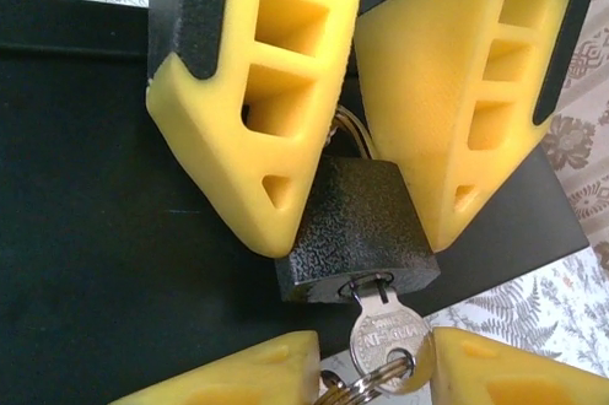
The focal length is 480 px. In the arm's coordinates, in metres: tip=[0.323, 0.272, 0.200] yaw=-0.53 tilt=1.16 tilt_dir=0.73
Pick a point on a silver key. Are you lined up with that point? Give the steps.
Silver key: pixel (387, 338)
Where the gripper would land if it went straight down: (374, 351)
Gap right in the image ≈ -0.004 m
Gap up in the image ≈ -0.001 m
Image right, in the arm's axes = (cos(yaw), sin(yaw)) = (cos(-0.53), sin(-0.53)) = (0.863, -0.506)
Image up, in the arm's axes = (-sin(yaw), cos(yaw)) = (0.506, 0.863)
Move = gap right · image right + gap up · image up = -0.004 · (0.863, -0.506) + (-0.001) · (0.506, 0.863) = (-0.004, 0.001) m
New position = tip + move = (0.323, 0.272) + (-0.004, 0.001) = (0.319, 0.273) m
Length of the move = √((-0.004)² + 0.001²) = 0.004 m
Lined up (within 0.02 m)? 0.004 < 0.02, so yes
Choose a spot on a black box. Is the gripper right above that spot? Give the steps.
Black box: pixel (70, 181)
Where the gripper would land if it went straight down: (374, 351)
Gap right in the image ≈ -0.060 m
Gap up in the image ≈ 0.025 m
Image right, in the arm's axes = (cos(yaw), sin(yaw)) = (cos(-0.53), sin(-0.53)) = (0.863, -0.506)
Image up, in the arm's axes = (-sin(yaw), cos(yaw)) = (0.506, 0.863)
Move = gap right · image right + gap up · image up = -0.060 · (0.863, -0.506) + 0.025 · (0.506, 0.863) = (-0.039, 0.052) m
New position = tip + move = (0.323, 0.272) + (-0.039, 0.052) = (0.284, 0.324) m
Length of the move = √((-0.039)² + 0.052²) = 0.065 m
Lined up (within 0.02 m)? 0.065 ≥ 0.02, so no
